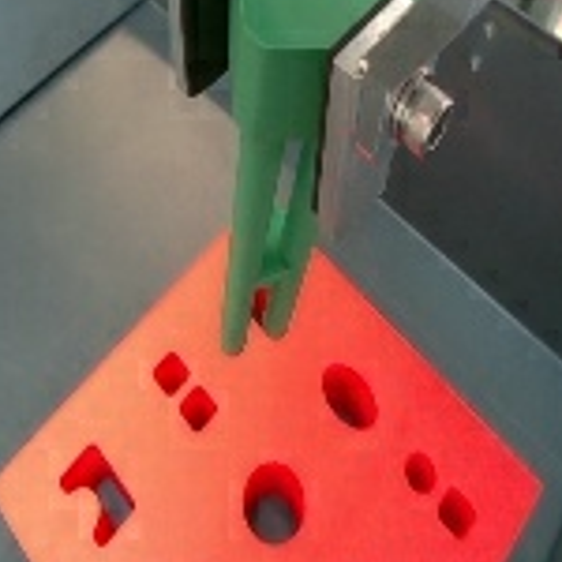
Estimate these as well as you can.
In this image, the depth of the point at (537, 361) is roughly 44cm.
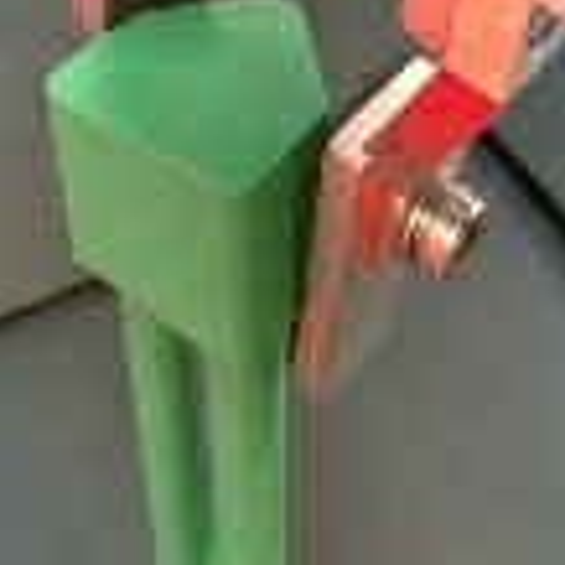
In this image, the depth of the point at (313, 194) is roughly 12cm.
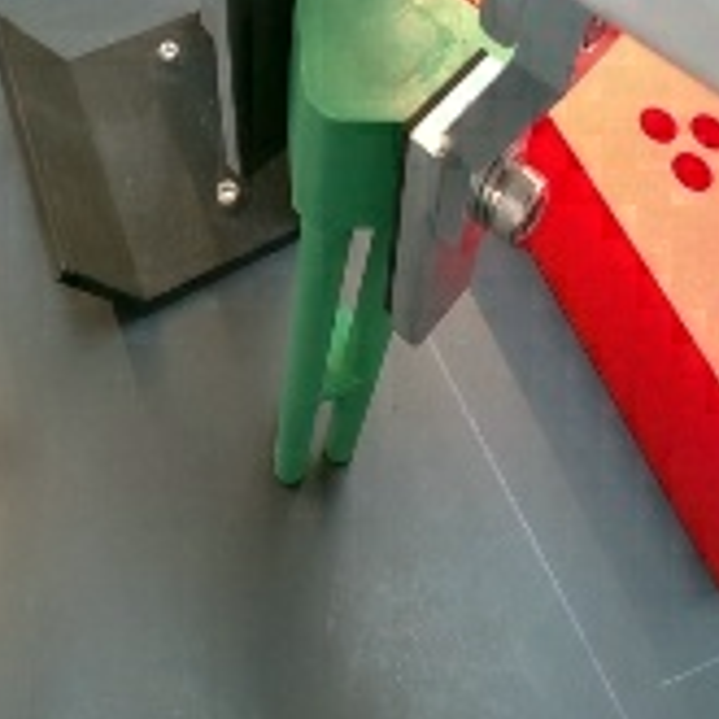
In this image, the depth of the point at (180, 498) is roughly 24cm.
